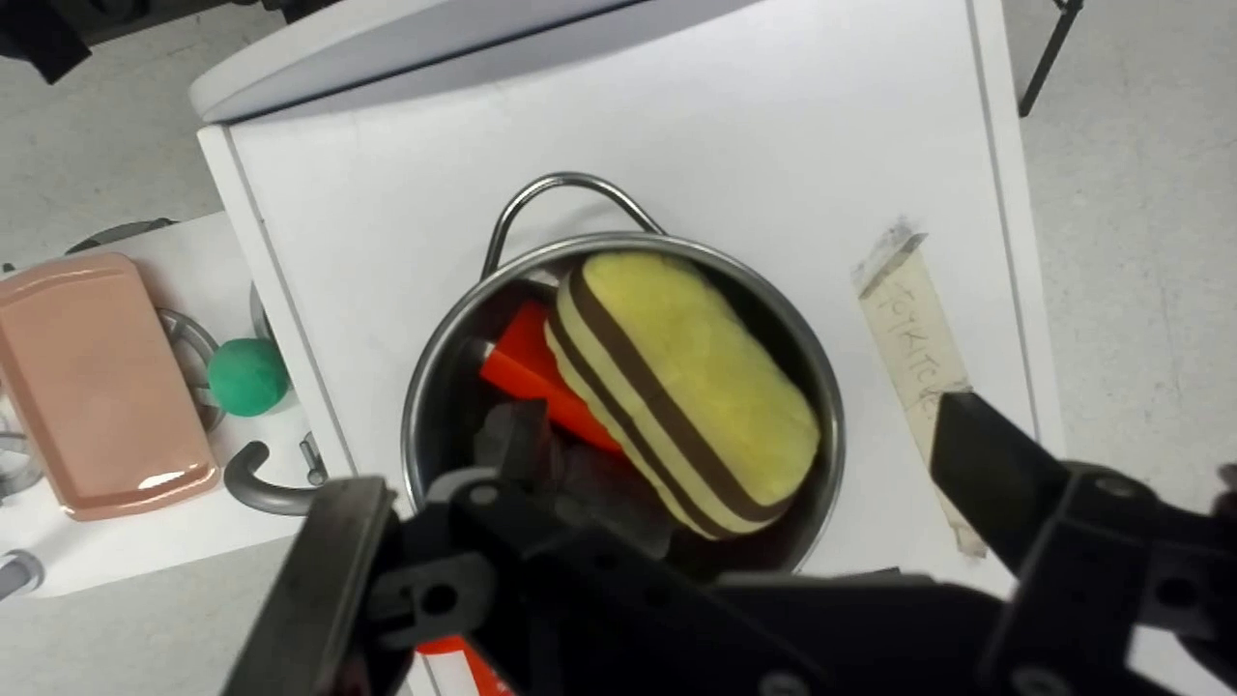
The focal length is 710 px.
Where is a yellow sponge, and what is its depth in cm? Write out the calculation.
Position in the image: (693, 399)
Opposite edges: (583, 263), (783, 510)
Size in pixels = √((783 − 583)² + (510 − 263)²) = 318 px
Real size ≈ 8.4 cm
Depth = focal length × real size ÷ size in pixels = 710 × 8.4 ÷ 318 = 18.8 cm
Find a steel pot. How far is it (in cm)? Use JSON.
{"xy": [448, 402], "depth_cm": 21.6}
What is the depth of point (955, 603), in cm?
9.2
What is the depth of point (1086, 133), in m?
1.014
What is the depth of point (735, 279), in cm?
18.9
